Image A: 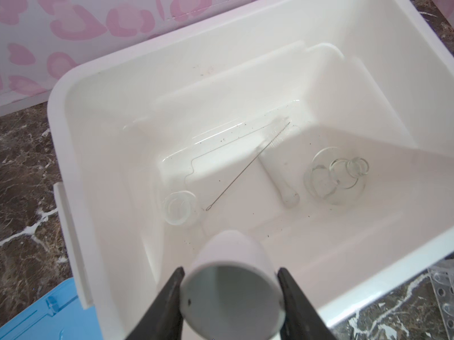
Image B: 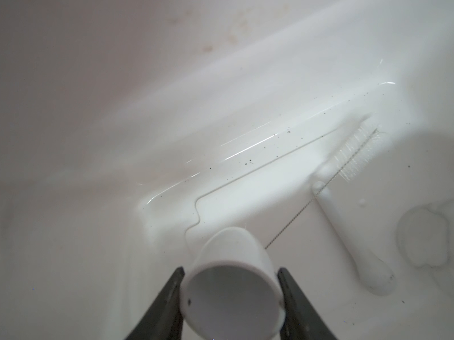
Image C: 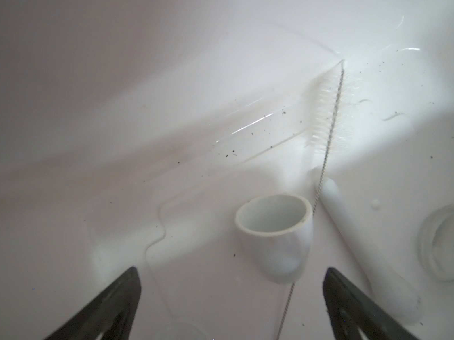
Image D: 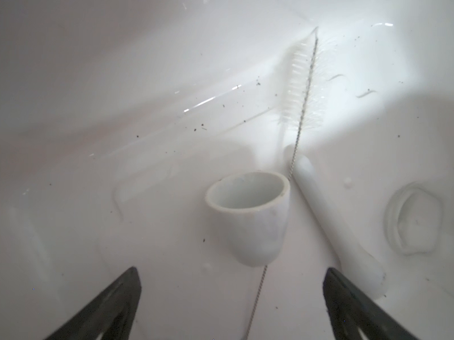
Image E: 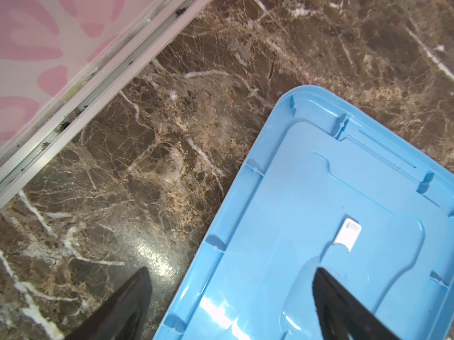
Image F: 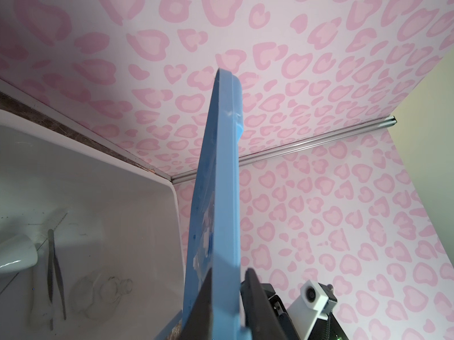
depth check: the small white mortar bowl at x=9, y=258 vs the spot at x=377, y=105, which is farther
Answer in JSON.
{"estimate": "spot at x=377, y=105"}
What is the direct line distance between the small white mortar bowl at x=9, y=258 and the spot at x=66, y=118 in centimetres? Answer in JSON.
{"estimate_cm": 28.3}
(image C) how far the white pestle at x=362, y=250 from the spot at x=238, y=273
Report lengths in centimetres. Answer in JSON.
{"estimate_cm": 8.5}
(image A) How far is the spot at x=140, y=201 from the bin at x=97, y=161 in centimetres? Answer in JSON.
{"estimate_cm": 5.9}
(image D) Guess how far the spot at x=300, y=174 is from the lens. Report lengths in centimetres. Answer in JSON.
{"estimate_cm": 12.1}
